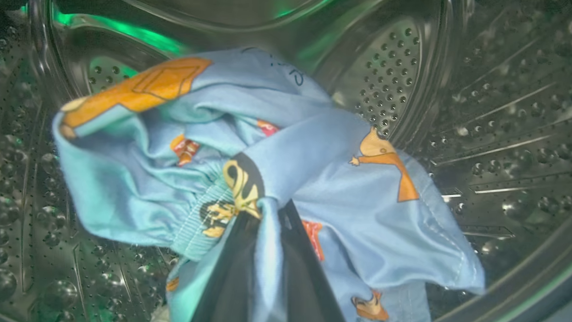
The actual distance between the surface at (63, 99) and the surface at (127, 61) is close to 7.1 cm.
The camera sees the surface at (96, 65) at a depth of 22.7 cm.
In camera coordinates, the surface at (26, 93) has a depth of 19.5 cm.
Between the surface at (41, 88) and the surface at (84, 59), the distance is 4.6 cm.
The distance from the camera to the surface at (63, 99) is 22.1 cm.
